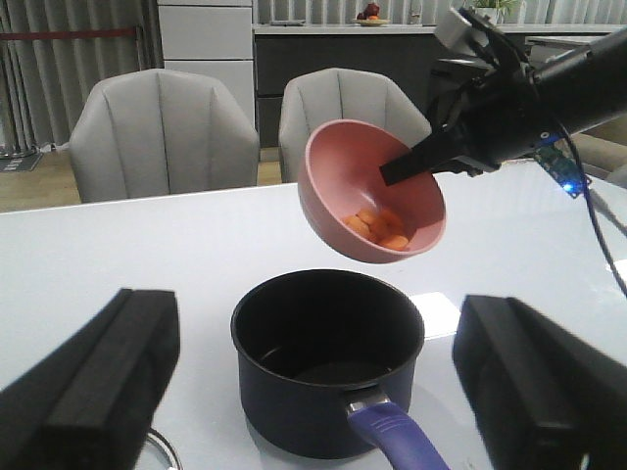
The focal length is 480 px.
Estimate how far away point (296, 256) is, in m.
0.714
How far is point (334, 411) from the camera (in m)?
0.365
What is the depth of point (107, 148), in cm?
124.7
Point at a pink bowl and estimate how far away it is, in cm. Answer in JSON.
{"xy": [340, 180], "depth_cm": 43.0}
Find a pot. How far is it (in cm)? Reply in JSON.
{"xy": [329, 340], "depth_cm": 51.9}
